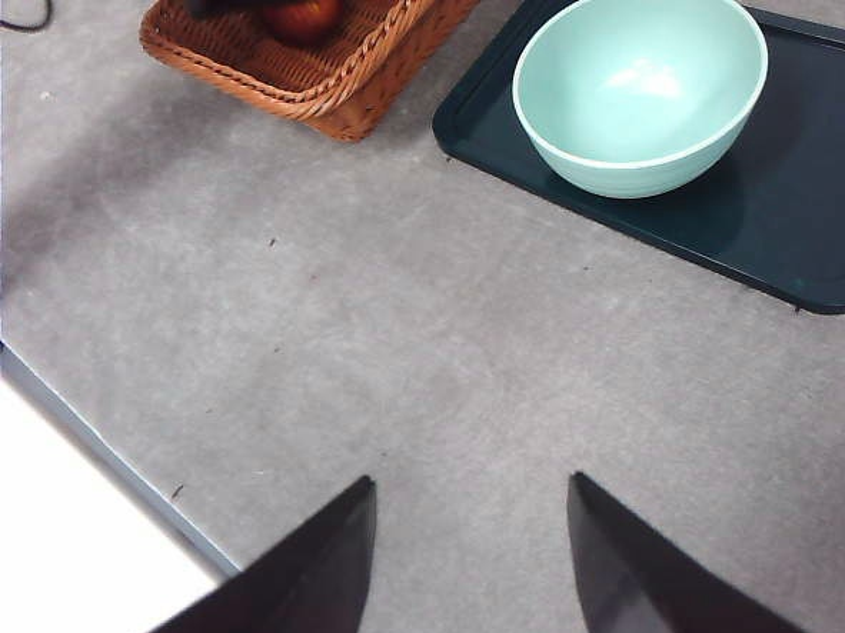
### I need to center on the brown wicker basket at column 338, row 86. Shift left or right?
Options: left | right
left

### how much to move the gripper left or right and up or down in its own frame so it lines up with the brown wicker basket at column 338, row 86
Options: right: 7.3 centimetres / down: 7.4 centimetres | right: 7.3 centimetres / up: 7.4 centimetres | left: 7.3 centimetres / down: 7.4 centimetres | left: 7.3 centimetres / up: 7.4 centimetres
left: 7.3 centimetres / up: 7.4 centimetres

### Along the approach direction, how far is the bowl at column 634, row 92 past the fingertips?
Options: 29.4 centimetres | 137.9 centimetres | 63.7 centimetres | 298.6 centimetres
29.4 centimetres

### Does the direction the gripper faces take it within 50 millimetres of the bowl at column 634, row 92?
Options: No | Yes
No

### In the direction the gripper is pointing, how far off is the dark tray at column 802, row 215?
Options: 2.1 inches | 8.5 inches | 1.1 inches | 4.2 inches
8.5 inches

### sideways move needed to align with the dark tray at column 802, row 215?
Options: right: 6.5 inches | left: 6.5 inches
right: 6.5 inches

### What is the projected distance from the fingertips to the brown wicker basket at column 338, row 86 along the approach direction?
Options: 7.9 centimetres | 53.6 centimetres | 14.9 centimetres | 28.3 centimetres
28.3 centimetres

